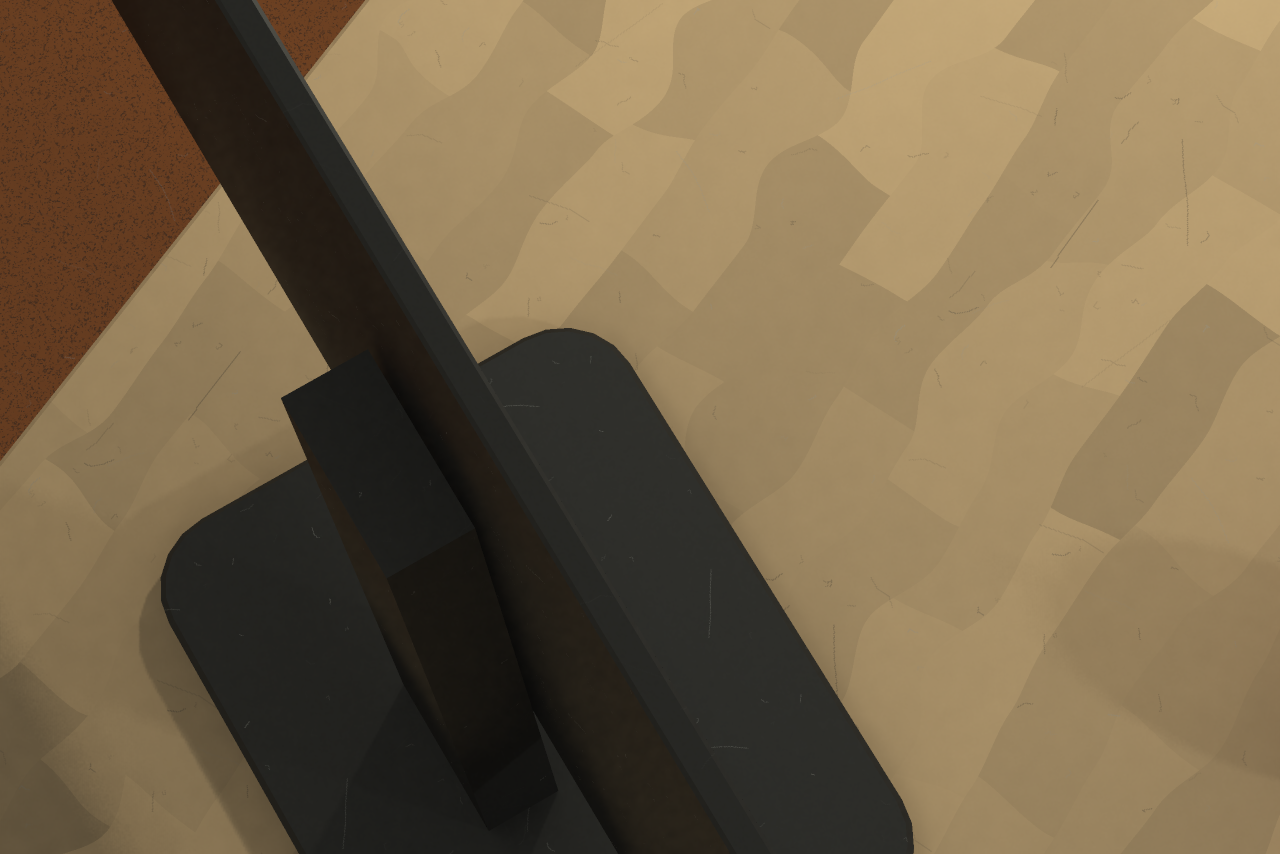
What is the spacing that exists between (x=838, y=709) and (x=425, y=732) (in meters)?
0.130

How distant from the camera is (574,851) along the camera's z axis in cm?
120.5

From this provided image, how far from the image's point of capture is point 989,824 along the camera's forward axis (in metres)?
1.210

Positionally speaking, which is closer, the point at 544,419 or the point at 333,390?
the point at 333,390

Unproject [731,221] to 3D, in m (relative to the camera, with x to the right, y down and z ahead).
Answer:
(0.030, -0.068, 1.282)

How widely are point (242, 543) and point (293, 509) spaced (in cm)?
2.0

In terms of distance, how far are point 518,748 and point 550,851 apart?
0.070 metres

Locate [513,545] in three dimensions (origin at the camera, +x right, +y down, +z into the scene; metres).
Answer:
(-0.029, 0.027, 0.896)

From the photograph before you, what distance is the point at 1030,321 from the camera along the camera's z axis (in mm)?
1264

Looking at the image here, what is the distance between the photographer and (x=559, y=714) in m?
1.050

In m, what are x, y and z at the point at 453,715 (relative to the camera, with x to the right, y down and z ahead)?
(-0.052, 0.080, 1.083)

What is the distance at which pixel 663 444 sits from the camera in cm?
124.7

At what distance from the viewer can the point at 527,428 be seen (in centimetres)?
125.1

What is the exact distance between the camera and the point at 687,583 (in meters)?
1.231

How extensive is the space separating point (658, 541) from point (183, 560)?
0.499ft

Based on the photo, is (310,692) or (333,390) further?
(310,692)

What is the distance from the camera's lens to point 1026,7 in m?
1.301

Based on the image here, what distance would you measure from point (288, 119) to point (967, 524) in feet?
1.436

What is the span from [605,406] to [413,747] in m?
0.127

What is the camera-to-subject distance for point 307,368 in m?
1.273
